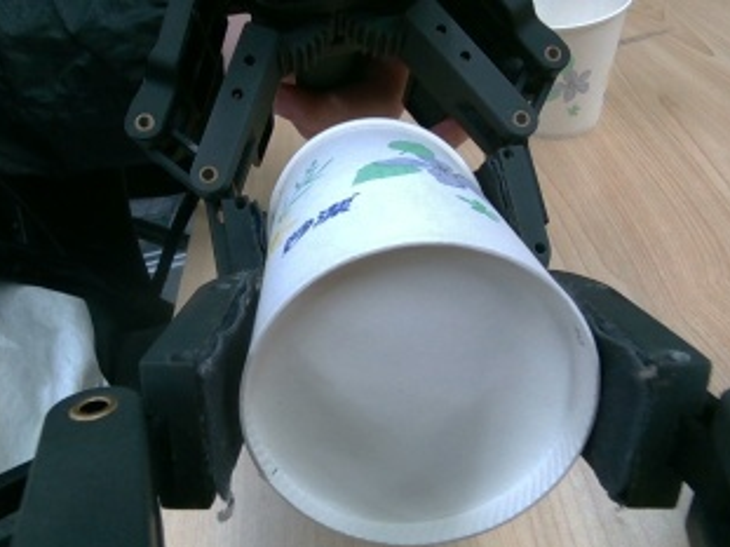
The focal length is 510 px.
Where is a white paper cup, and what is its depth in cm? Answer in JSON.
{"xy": [418, 381], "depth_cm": 8.5}
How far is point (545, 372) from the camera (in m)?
0.09
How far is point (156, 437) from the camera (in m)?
0.07
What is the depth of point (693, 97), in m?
0.34
